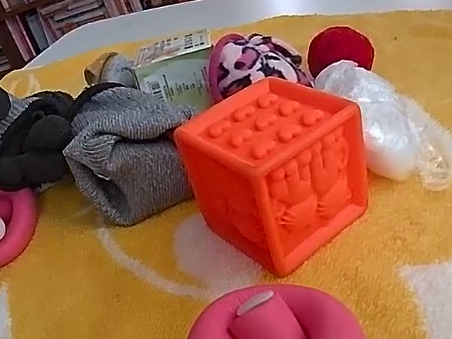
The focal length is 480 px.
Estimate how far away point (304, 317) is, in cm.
12.1
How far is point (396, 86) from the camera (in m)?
0.273
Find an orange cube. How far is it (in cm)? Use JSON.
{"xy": [277, 179], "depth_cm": 15.7}
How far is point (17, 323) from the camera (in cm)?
19.3
